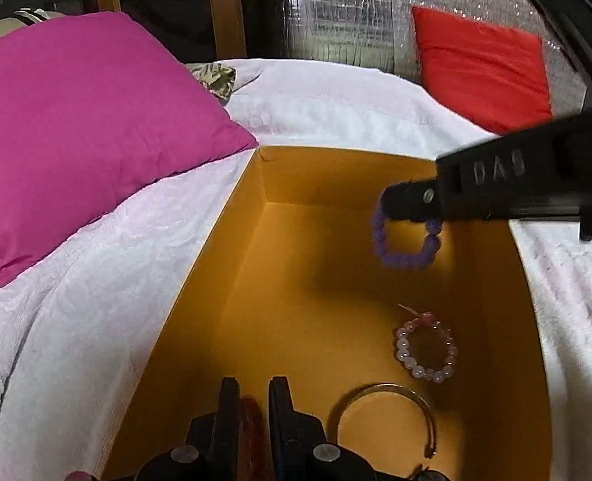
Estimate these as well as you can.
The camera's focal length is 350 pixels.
From this vantage point, how far off is the spot at x=257, y=294?
24.4 centimeters
how far apart the spot at x=211, y=85 and the spot at x=377, y=198
37.1 centimeters
Measure how much further back the spot at x=377, y=198 is relative to the spot at x=123, y=431.
18.2 centimeters
Depth-wise, which is further back, the spot at x=222, y=193 or the spot at x=211, y=85?
The spot at x=211, y=85
